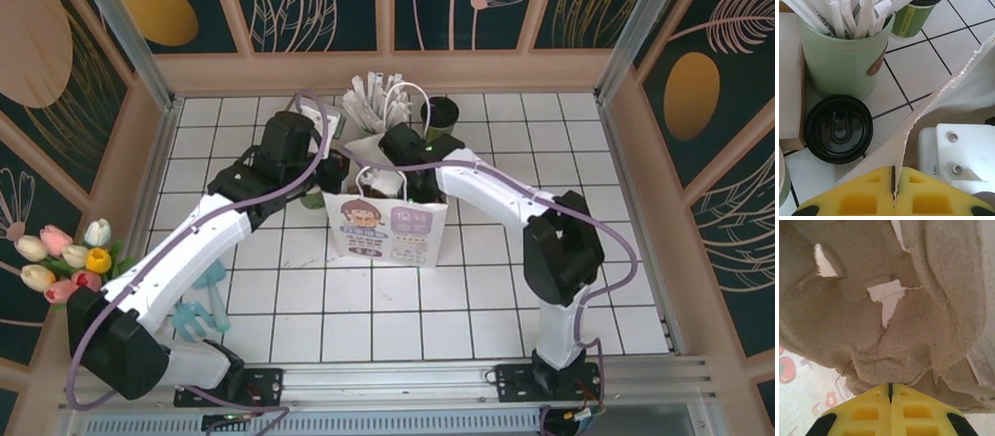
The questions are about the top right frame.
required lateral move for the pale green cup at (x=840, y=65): Left.
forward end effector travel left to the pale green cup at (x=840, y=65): 19.0 cm.
